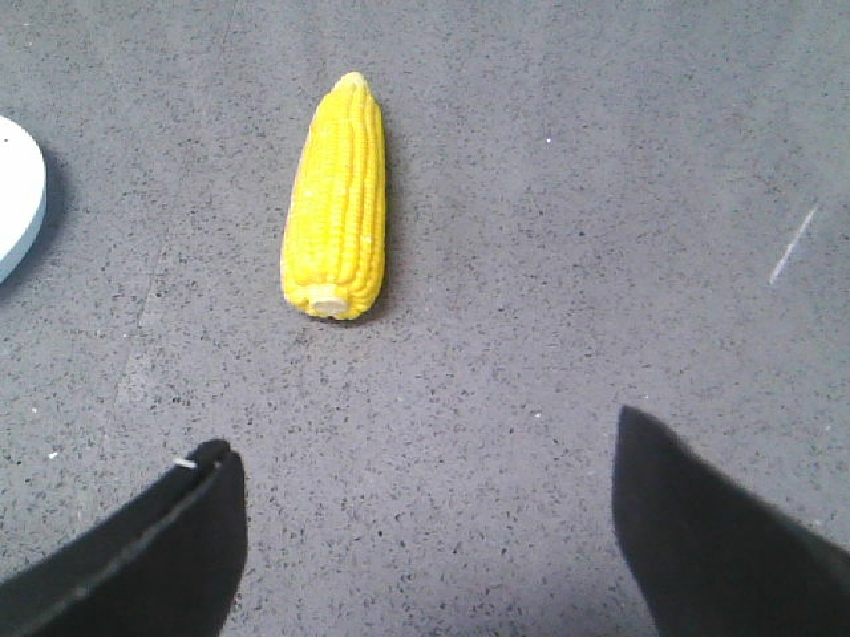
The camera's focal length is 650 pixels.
### Is the corn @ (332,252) less than 400 mm from where the fingers end?
A) Yes
B) No
A

